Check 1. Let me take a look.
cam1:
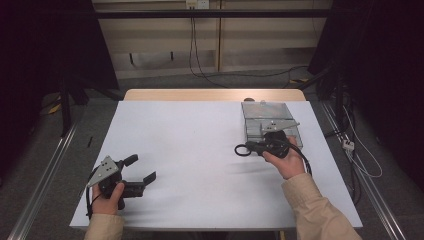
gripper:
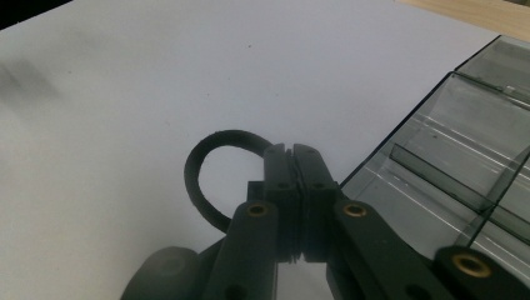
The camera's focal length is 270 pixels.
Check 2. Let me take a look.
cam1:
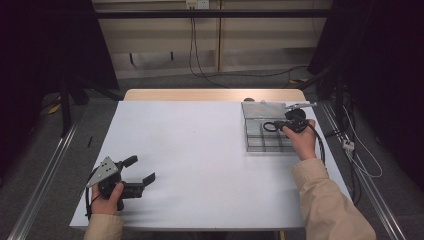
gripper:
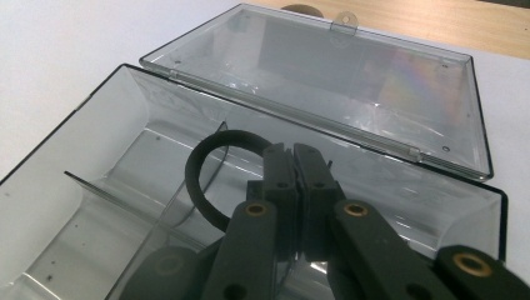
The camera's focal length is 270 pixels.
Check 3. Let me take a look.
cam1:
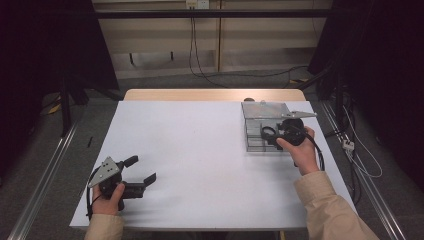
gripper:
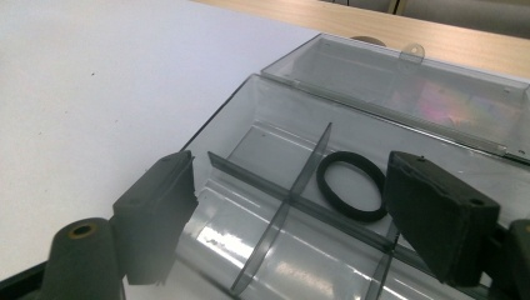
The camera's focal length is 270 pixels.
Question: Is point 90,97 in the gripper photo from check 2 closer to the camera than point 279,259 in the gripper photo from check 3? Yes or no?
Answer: Yes

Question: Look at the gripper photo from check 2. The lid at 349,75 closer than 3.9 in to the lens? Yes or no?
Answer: No

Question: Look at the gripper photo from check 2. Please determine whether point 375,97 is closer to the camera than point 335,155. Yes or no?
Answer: No

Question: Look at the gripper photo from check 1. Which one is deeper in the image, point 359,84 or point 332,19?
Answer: point 332,19

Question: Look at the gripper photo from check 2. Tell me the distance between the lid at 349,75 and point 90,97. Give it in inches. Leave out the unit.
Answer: 6.2

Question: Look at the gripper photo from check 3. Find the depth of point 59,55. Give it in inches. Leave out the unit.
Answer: 11.9

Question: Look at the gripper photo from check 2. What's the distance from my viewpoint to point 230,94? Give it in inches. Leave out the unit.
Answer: 5.3

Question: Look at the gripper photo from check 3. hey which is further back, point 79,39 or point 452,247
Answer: point 79,39

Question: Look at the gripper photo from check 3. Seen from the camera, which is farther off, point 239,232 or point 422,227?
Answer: point 239,232

